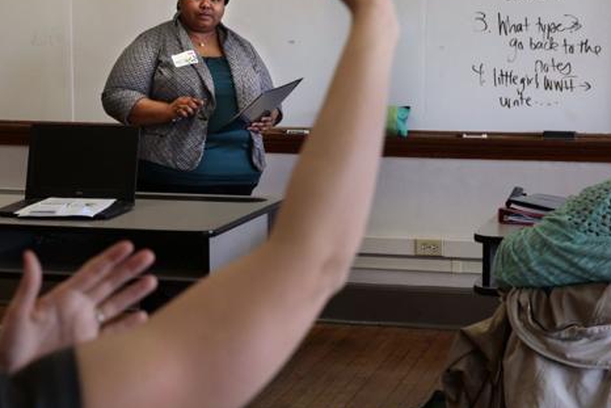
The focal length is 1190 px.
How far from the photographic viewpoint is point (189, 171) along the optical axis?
15.2ft

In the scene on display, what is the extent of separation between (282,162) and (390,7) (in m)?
4.49

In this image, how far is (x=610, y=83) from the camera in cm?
507

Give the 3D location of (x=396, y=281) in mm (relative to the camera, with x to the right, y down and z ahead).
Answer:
(413, 351, 5477)

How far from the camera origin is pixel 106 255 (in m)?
1.16

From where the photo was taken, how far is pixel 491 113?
5.20 meters

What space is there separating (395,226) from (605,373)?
116 inches

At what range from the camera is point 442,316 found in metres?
5.41

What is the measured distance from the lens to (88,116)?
5.54 meters

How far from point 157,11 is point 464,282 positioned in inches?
72.9

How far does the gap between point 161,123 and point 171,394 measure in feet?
12.5

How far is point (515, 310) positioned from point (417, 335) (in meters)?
2.76

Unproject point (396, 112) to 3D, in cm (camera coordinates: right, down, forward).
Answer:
(40, -40, 525)

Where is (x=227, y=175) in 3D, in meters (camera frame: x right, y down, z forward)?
(-0.31, -0.11, 4.73)

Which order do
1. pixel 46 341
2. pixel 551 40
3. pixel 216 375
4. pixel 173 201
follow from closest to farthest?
pixel 216 375, pixel 46 341, pixel 173 201, pixel 551 40

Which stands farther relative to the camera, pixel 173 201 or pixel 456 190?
pixel 456 190

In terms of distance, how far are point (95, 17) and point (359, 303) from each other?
5.90 ft

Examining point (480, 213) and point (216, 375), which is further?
point (480, 213)

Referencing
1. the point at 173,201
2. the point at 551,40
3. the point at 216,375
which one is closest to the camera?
the point at 216,375

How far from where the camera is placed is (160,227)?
3455 millimetres

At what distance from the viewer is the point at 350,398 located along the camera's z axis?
173 inches

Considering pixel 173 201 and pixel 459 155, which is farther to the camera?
pixel 459 155

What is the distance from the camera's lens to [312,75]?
5334mm
